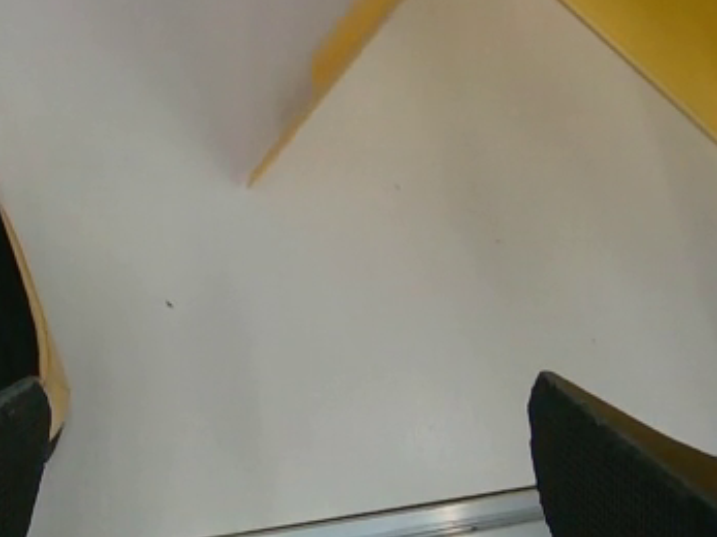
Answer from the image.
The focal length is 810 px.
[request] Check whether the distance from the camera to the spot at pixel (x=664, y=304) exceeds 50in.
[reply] no
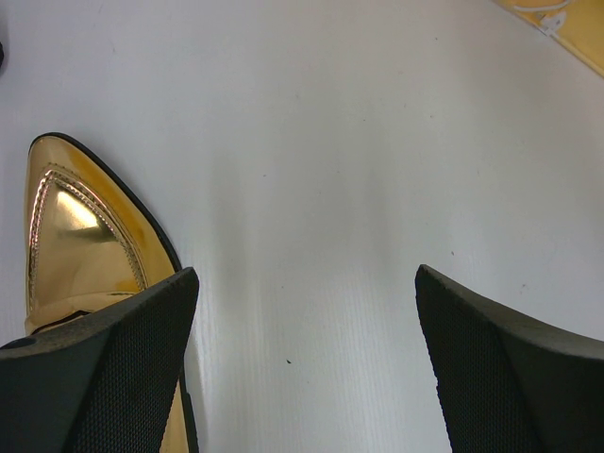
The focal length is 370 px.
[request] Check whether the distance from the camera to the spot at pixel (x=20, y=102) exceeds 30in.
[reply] no
